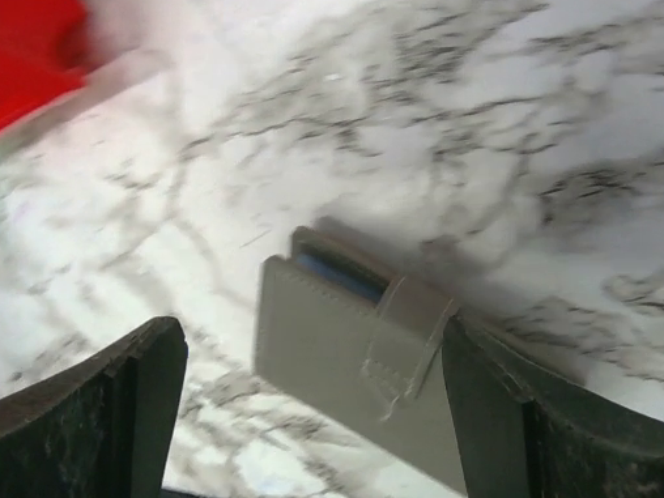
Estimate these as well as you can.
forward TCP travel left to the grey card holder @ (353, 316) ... 0.019 meters
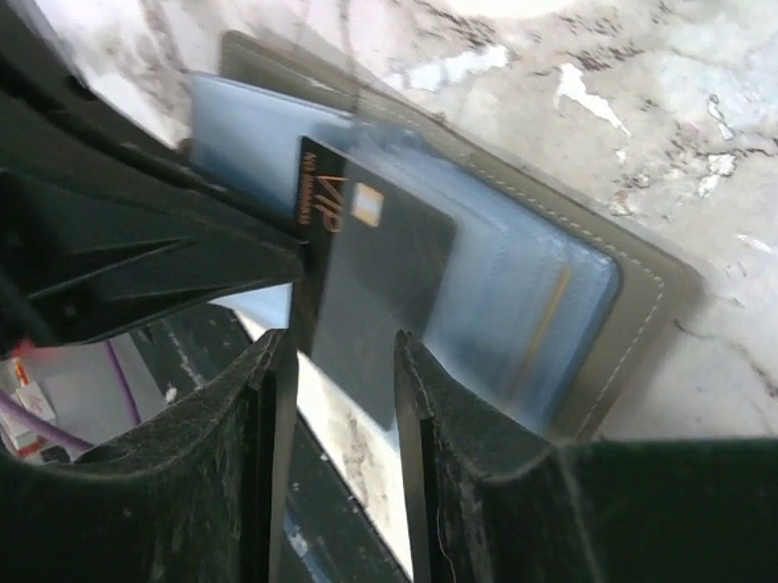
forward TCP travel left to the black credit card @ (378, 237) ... 0.027 meters
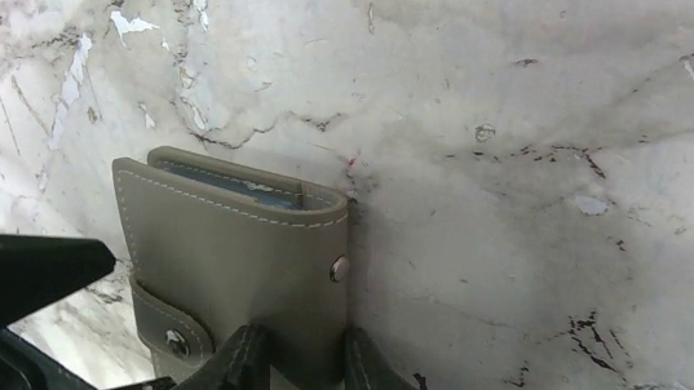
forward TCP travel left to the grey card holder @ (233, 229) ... 0.013 meters
